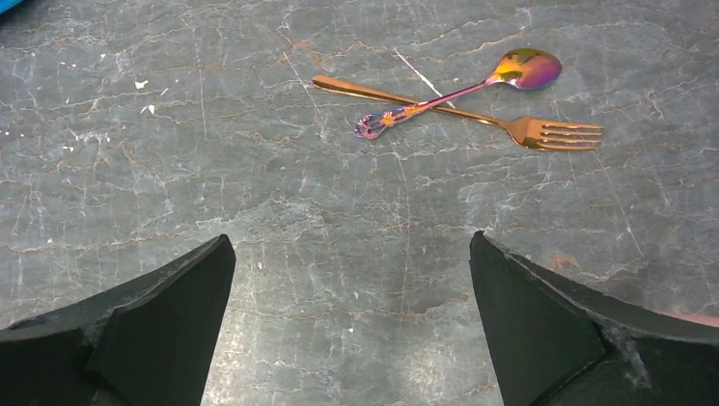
depth difference (point (57,164) farther than point (455,386)): 5 cm
depth difference (point (442,230) farther than point (50,345)): 24 cm
point (415,135) depth estimate: 31 cm
